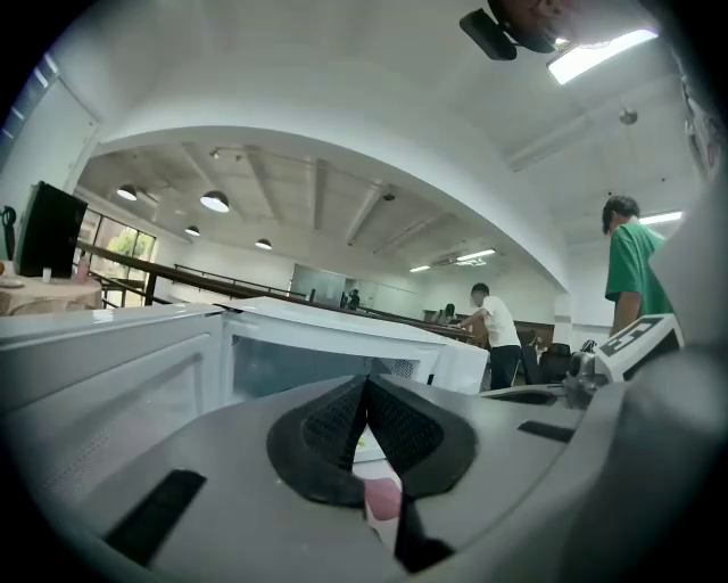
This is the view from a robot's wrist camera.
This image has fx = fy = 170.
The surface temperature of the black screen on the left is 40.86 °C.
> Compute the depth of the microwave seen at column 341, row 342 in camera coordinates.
roughly 0.220m
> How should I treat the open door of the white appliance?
Swing it gently, without forcing the hinge
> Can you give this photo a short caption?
Gripper view inside a busy white hall
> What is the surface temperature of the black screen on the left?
40.86 °C
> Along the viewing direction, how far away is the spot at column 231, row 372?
roughly 0.179m
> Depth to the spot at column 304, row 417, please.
roughly 0.055m
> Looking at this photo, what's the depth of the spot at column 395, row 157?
roughly 1.208m
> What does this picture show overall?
A wide-angle gripper camera looks past dark jaws at an open white appliance, with people standing in a large white room with hanging lamps.
